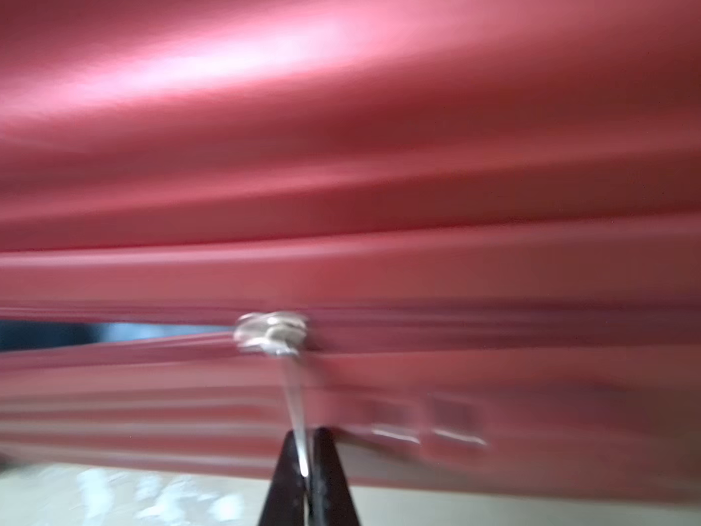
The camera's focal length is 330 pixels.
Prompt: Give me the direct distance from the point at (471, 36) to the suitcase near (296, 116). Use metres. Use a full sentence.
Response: From the point at (471, 36) to the suitcase near (296, 116) it is 0.023 meters.

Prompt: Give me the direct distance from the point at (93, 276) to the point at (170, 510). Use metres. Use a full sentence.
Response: From the point at (93, 276) to the point at (170, 510) it is 0.215 meters.

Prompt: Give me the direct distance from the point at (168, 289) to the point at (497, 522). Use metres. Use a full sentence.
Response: From the point at (168, 289) to the point at (497, 522) it is 0.209 meters.

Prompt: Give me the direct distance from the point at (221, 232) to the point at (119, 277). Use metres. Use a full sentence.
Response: From the point at (221, 232) to the point at (119, 277) it is 0.028 meters.

